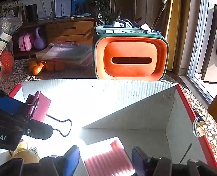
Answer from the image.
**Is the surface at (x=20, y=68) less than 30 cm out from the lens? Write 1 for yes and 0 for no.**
0

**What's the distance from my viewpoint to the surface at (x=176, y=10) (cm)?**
133.4 cm

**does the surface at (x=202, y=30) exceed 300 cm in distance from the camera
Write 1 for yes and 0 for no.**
0

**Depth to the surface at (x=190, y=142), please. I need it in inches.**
7.8 in

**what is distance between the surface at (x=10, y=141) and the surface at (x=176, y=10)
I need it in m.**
1.602 m

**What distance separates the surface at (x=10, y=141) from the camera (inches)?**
3.9 in

